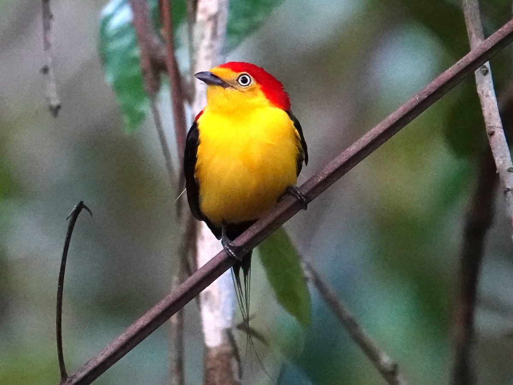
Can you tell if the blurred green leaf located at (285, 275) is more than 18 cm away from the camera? yes
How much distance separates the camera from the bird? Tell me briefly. Somewhere near 34.2 cm.
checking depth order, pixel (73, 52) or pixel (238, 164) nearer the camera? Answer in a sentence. Pixel (238, 164) is nearer the lens.
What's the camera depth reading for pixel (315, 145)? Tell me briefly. Around 47.8 cm.
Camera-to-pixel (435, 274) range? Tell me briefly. Somewhere near 44.5 cm.
